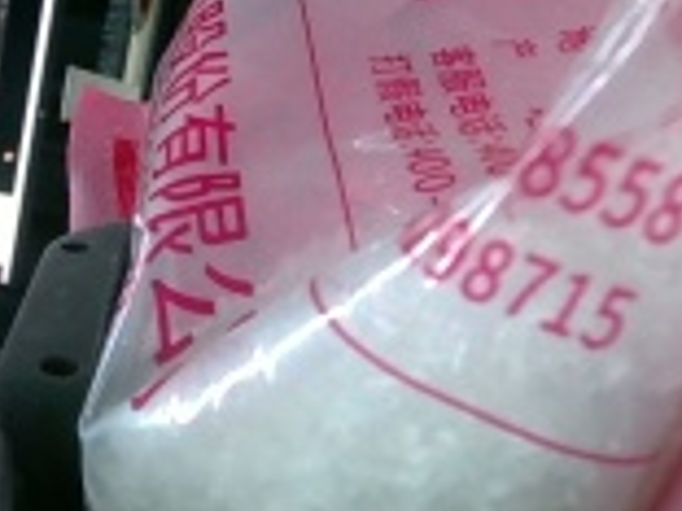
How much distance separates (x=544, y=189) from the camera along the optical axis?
0.210 feet

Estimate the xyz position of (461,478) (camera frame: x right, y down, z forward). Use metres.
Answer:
(0.008, 0.015, 0.064)

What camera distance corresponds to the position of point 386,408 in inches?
2.58

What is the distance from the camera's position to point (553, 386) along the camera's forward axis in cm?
6.3

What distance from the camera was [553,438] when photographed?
0.205 ft

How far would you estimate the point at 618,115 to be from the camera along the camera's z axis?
0.208 ft

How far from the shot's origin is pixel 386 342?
0.217 feet

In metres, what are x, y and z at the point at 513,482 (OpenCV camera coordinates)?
(0.011, 0.015, 0.063)

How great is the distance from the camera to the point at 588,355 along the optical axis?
0.204 ft

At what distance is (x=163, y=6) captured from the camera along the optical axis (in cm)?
114.4

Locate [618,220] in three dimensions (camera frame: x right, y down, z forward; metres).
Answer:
(0.017, -0.002, 0.063)

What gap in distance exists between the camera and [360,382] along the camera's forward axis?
66 mm

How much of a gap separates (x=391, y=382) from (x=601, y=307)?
14mm

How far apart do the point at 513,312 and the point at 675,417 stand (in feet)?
0.04
